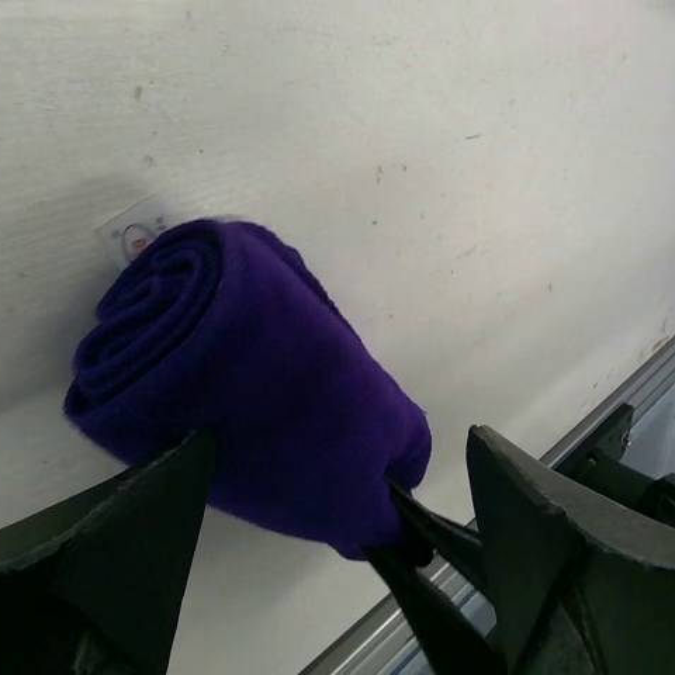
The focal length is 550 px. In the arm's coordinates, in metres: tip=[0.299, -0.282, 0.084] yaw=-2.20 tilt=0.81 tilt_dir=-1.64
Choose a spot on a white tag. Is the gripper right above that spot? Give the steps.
White tag: at (128, 232)
Going straight down, the gripper lands at: (306, 409)
Error right in the picture ~ -0.021 m
Error up in the picture ~ 0.044 m
Picture right, in the arm's axes = (cos(yaw), sin(yaw)) = (cos(-2.20), sin(-2.20)) = (-0.589, -0.808)
Picture up, in the arm's axes = (-sin(yaw), cos(yaw)) = (0.808, -0.589)
Move = error right * picture right + error up * picture up = -0.021 * (-0.589, -0.808) + 0.044 * (0.808, -0.589) = (0.048, -0.009) m
Goal = tip + move = (0.299, -0.282) + (0.048, -0.009) = (0.347, -0.291) m
Distance to move = sqrt(0.048**2 + (-0.009)**2) = 0.049 m
Lined up (within 0.02 m)? 0.049 >= 0.02, so no
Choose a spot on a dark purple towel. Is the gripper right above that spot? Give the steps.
Dark purple towel: at (218, 336)
Going straight down, the gripper lands at: (306, 409)
Error right in the picture ~ -0.021 m
Error up in the picture ~ 0.028 m
Picture right, in the arm's axes = (cos(yaw), sin(yaw)) = (cos(-2.20), sin(-2.20)) = (-0.589, -0.808)
Picture up, in the arm's axes = (-sin(yaw), cos(yaw)) = (0.808, -0.589)
Move = error right * picture right + error up * picture up = -0.021 * (-0.589, -0.808) + 0.028 * (0.808, -0.589) = (0.035, 0.000) m
Goal = tip + move = (0.299, -0.282) + (0.035, 0.000) = (0.334, -0.282) m
Distance to move = sqrt(0.035**2 + 0.000**2) = 0.035 m
Lined up (within 0.02 m)? 0.035 >= 0.02, so no
